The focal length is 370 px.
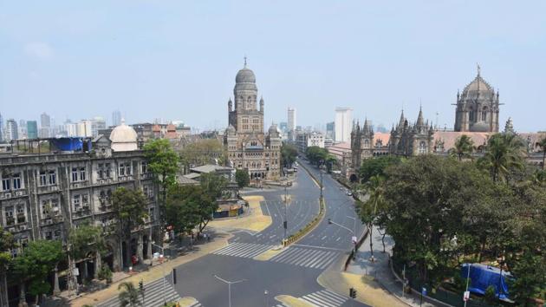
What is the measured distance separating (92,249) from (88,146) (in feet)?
44.1

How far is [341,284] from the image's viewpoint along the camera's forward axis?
45.3 m

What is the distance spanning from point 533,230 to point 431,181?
413 inches

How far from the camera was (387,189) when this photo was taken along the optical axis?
42.5 m

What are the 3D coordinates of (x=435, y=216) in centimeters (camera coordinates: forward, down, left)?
(3825, 644, -1667)

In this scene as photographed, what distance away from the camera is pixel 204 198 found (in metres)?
60.1

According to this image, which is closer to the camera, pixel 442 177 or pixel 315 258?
pixel 442 177

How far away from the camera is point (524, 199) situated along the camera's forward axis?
35.5 metres

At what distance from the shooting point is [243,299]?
40188 mm

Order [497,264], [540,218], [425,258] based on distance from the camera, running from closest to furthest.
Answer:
[540,218], [425,258], [497,264]

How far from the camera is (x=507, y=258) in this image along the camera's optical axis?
3441 centimetres

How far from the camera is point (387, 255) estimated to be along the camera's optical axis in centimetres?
5641

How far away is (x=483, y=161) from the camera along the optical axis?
176 feet

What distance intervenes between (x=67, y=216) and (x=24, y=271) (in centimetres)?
835

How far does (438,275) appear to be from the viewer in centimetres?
3919

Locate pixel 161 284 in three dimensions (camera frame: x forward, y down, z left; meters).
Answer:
(45.19, 15.91, 13.49)

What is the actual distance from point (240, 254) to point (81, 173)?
25.1 m

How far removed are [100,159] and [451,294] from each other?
4317 centimetres

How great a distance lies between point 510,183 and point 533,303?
51.3ft

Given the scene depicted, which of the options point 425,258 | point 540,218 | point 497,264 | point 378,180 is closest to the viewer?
point 540,218

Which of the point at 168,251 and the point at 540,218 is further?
the point at 168,251

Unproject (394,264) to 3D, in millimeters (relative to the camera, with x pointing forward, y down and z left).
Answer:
(49625, 14820, -16204)

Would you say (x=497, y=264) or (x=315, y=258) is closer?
(x=497, y=264)
